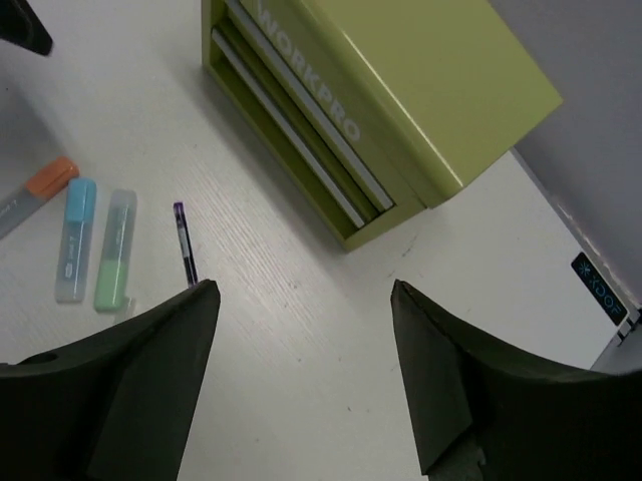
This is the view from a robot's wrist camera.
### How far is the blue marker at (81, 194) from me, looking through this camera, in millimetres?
372

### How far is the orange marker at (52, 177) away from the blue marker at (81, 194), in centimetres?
2.9

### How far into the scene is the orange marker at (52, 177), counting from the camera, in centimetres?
36.6

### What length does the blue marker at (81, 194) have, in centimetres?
11.8

